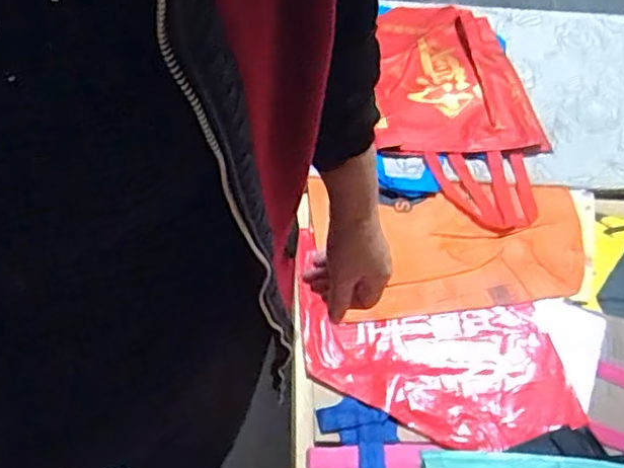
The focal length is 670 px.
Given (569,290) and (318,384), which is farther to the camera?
(569,290)

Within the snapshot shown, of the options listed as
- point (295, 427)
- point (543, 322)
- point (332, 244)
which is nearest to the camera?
point (332, 244)

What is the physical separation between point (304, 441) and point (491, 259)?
441 millimetres

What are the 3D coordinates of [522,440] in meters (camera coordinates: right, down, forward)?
(0.285, 0.278, 0.914)

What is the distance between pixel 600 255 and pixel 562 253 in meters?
0.069

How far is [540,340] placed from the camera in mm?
1008

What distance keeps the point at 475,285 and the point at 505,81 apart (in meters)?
0.529

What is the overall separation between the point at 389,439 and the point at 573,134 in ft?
2.428

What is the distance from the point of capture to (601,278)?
1.094m

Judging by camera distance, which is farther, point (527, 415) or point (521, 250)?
point (521, 250)

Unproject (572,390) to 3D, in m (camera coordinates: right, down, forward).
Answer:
(0.371, 0.222, 0.960)

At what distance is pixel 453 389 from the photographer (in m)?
0.943

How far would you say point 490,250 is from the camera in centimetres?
111.8

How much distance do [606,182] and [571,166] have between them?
0.224 ft

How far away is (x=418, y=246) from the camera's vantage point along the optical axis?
1127 mm

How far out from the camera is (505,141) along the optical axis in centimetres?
125.1

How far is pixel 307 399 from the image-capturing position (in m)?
0.918

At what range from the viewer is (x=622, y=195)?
124.5 centimetres

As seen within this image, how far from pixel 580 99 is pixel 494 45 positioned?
22.3cm

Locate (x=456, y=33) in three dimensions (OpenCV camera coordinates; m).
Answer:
(0.317, -0.438, 1.452)

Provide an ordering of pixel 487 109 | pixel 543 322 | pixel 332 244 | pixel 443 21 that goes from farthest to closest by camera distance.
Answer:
pixel 443 21 → pixel 487 109 → pixel 543 322 → pixel 332 244

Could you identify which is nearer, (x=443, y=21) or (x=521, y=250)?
(x=521, y=250)

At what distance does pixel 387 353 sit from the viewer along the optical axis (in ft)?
3.237
